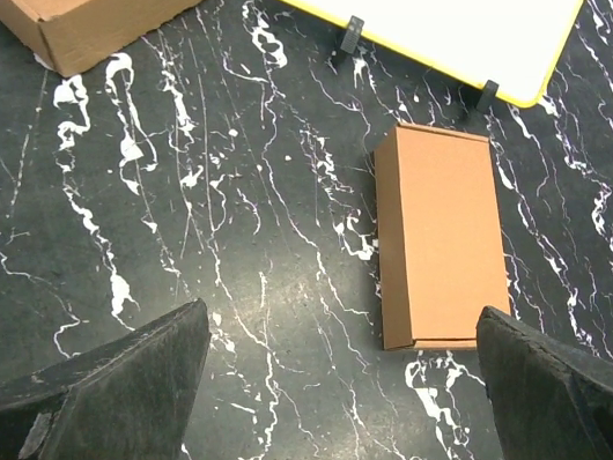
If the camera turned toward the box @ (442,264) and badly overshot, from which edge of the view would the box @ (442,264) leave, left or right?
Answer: left
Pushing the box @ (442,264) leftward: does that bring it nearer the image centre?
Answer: yes
